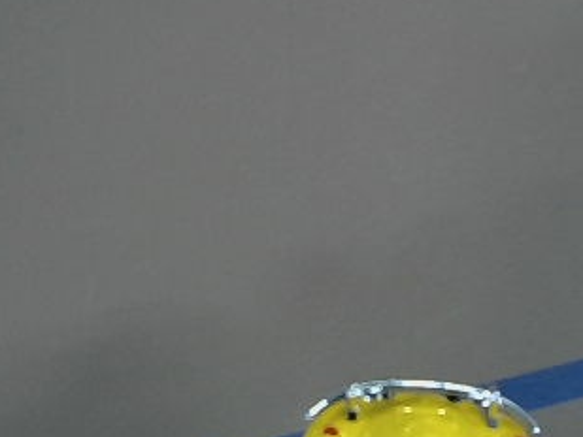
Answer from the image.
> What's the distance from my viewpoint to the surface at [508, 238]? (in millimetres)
273 millimetres
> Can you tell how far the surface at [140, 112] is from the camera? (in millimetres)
282 millimetres
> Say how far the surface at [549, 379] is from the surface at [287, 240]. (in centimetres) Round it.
9 centimetres
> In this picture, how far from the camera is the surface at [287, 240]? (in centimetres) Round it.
28 centimetres
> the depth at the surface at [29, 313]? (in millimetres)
273 millimetres
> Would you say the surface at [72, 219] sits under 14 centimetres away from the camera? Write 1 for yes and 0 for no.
0
